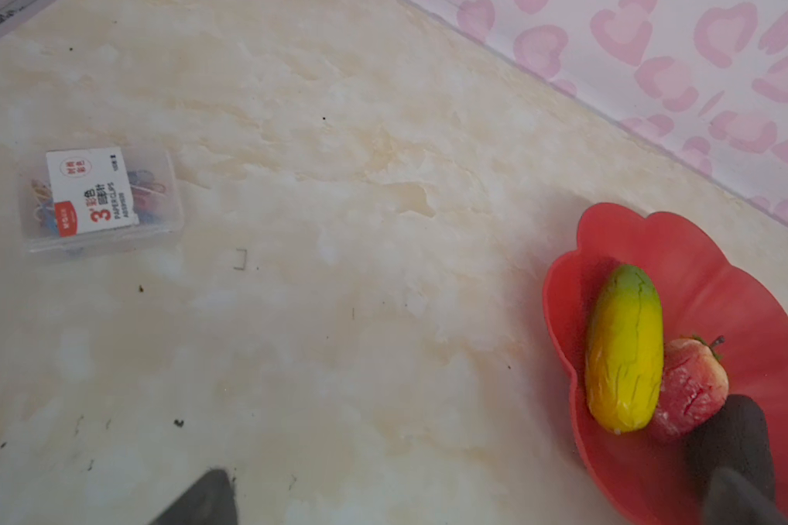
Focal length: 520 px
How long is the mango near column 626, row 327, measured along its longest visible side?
10.9 centimetres
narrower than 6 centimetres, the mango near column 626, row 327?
Yes
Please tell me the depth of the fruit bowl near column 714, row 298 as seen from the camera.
43.3 centimetres
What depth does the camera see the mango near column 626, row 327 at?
33.9 centimetres
